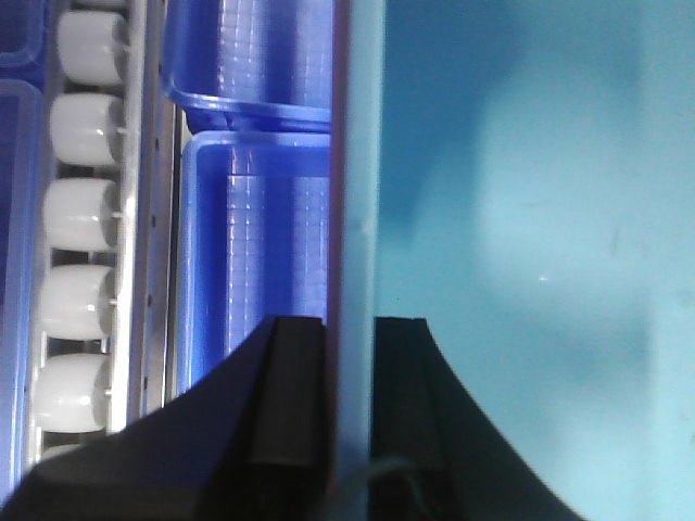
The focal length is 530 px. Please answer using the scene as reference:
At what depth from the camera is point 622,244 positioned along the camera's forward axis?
192mm

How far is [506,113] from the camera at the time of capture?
195mm

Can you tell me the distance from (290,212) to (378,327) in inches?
24.51

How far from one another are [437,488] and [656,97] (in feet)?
0.608

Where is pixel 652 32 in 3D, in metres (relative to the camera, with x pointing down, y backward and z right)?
(-0.075, -0.199, 0.117)

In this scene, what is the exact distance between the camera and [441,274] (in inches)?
7.69

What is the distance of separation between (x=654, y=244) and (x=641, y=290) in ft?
0.056

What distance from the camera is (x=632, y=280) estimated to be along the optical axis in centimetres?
19.3

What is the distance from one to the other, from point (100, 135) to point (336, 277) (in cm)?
17.1

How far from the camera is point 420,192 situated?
198 mm

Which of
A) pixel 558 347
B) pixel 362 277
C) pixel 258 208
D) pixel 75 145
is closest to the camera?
pixel 362 277

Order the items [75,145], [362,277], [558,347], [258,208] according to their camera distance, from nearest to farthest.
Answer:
[362,277] < [558,347] < [75,145] < [258,208]

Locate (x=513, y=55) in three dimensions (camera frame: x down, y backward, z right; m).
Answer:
(-0.066, -0.197, 0.065)

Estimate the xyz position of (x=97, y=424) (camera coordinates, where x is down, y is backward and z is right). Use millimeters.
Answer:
(79, -227, -100)

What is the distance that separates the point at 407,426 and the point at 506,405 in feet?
0.417

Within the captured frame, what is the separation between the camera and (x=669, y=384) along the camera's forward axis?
7.71 inches

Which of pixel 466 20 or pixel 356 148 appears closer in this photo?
pixel 356 148

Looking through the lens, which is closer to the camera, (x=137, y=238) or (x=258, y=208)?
(x=137, y=238)

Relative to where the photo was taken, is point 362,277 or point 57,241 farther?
point 57,241

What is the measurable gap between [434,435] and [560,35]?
172mm

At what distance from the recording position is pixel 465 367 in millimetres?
196

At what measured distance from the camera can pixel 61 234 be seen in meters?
0.231

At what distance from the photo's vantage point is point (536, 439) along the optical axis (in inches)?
7.59
